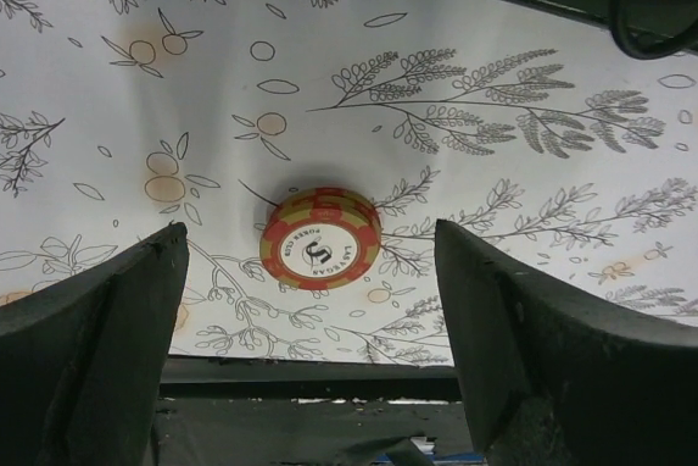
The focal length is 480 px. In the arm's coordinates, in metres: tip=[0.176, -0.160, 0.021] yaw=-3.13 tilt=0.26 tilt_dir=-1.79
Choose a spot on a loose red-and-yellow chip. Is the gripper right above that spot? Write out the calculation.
Loose red-and-yellow chip: pixel (320, 237)
Going straight down, the gripper lands at: (308, 226)
Error right in the picture: about 0.004 m
Error up in the picture: about -0.006 m
Picture right, in the arm's axes = (cos(yaw), sin(yaw)) = (cos(-3.13), sin(-3.13)) = (-1.000, -0.012)
Picture up, in the arm's axes = (-sin(yaw), cos(yaw)) = (0.012, -1.000)
Move = error right * picture right + error up * picture up = 0.004 * (-1.000, -0.012) + (-0.006) * (0.012, -1.000) = (-0.004, 0.006) m
Goal = tip + move = (0.176, -0.160) + (-0.004, 0.006) = (0.172, -0.154) m
Distance to move = sqrt((-0.004)^2 + 0.006^2) = 0.007 m
Lined up (within 0.02 m)? 0.007 < 0.02, so yes
